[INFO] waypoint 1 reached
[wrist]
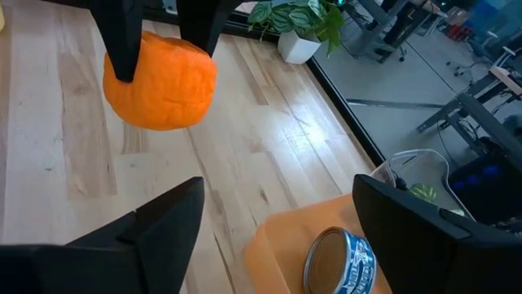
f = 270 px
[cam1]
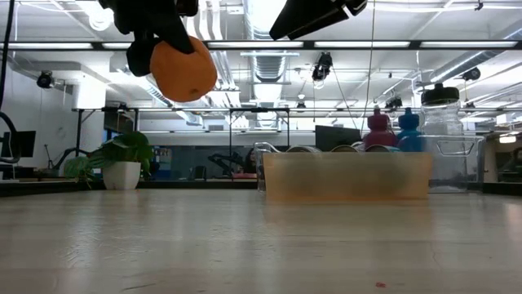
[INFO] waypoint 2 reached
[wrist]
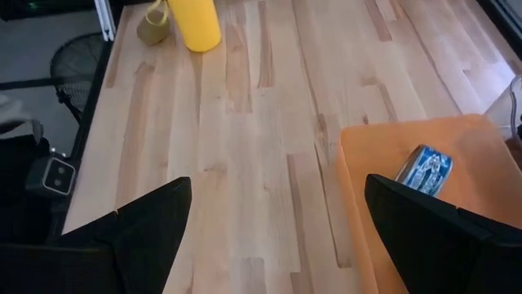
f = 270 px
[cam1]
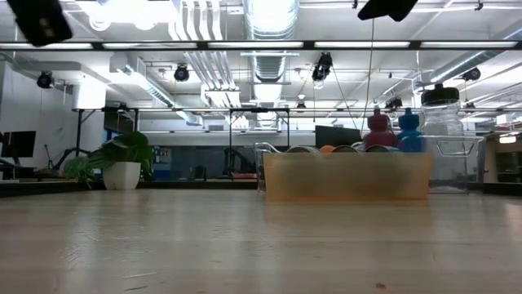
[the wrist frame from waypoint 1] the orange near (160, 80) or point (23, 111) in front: the orange near (160, 80)
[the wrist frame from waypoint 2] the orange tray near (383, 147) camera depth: 0.4 m
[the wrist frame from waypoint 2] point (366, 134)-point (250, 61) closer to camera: point (366, 134)
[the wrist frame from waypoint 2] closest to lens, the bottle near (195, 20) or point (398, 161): point (398, 161)
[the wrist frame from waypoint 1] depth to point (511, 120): 2.5 m
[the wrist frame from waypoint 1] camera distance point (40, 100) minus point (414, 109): -2.8 m
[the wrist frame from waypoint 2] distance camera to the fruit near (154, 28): 0.5 m
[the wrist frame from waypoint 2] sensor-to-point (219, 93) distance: 0.5 m
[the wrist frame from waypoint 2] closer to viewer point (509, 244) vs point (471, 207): point (509, 244)
